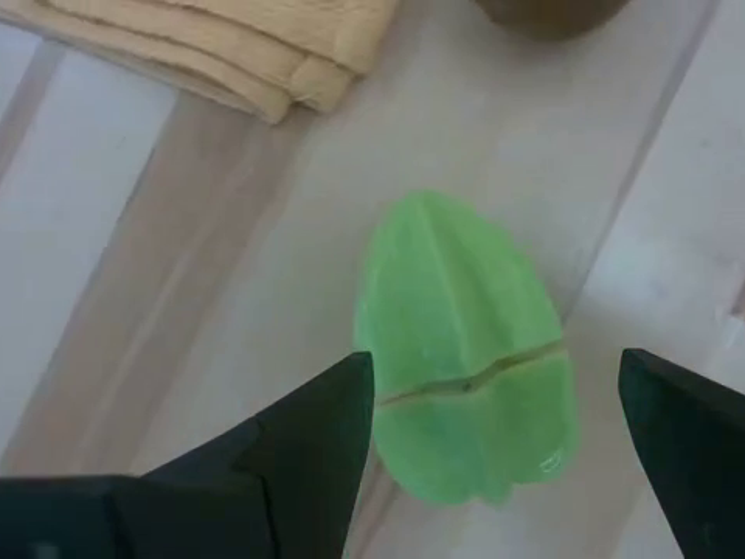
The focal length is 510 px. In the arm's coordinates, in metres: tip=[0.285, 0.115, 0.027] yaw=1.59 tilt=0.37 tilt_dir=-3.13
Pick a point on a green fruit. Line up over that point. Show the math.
Green fruit: pixel (464, 373)
Going straight down, the gripper lands at: (498, 367)
Error right in the picture ≈ -0.007 m
Error up in the picture ≈ -0.001 m
Picture right, in the arm's axes = (cos(yaw), sin(yaw)) = (cos(1.59), sin(1.59)) = (-0.019, 1.000)
Picture up, in the arm's axes = (-sin(yaw), cos(yaw)) = (-1.000, -0.019)
Move = error right × picture right + error up × picture up = -0.007 × (-0.019, 1.000) + (-0.001) × (-1.000, -0.019) = (0.001, -0.007) m
Goal = tip + move = (0.285, 0.115) + (0.001, -0.007) = (0.286, 0.108) m
Length of the move = √(0.001² + (-0.007)²) = 0.007 m
Lined up already (within 0.02 m)? 0.007 < 0.02, so yes
